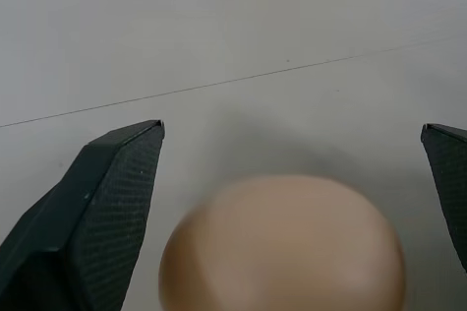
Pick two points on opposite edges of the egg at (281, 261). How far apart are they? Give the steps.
Actual span ≈ 5.1 cm
Edge pixels: (161, 261), (403, 261)
Span in pixels = 403 - 161 = 242 px
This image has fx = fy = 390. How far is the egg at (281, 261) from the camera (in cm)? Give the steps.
Distance = focal length * actual span / span in pixels = 390 * 5.1 / 242 = 8.2 cm
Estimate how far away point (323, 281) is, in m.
0.074
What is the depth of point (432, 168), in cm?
9.4
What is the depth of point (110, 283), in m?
0.067
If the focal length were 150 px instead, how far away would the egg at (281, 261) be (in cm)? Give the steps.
Distance = focal length * actual span / span in pixels = 150 * 5.1 / 242 = 3.2 cm
